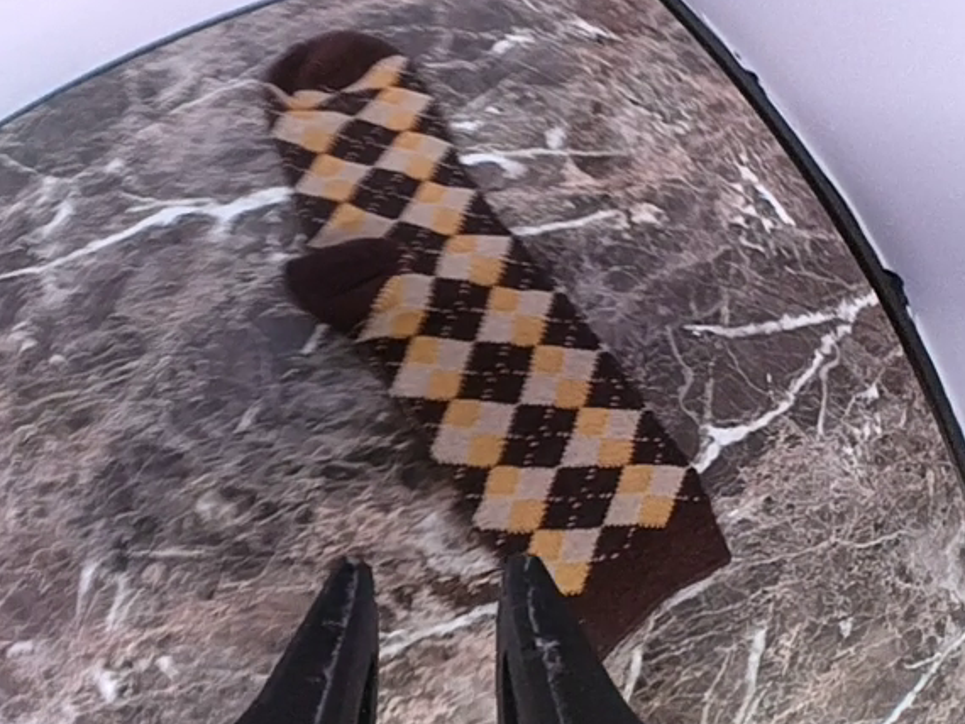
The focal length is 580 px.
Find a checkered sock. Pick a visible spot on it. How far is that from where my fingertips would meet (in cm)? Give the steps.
Where the fingertips would meet: pixel (438, 588), depth ≈ 8.1 cm
Checkered sock: pixel (573, 477), depth ≈ 20.2 cm
Ahead = object depth - fingertip depth = 20.2 - 8.1 = 12.1 cm
Right of the fingertips ≈ 5.0 cm
Down from the fingertips ≈ 0.4 cm
Distance = sqrt(ahead^2 + right^2 + down^2) = sqrt(12.1^2 + 5.0^2 + 0.4^2) = 13.1 cm
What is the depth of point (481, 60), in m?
0.269
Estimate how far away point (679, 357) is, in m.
0.221
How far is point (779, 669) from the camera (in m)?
0.183
